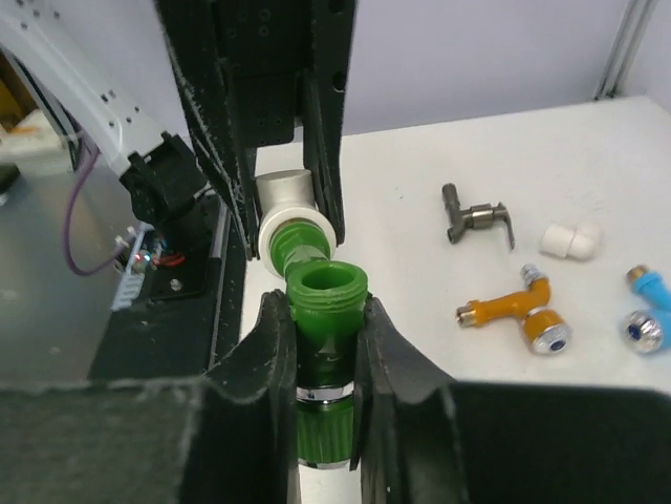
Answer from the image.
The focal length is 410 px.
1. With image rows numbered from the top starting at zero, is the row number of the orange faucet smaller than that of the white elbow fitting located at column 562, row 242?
no
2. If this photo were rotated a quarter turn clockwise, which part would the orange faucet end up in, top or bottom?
bottom
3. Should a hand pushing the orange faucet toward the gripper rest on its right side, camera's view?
yes
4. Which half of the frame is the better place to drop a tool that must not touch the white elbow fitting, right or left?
left
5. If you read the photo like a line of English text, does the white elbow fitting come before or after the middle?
after
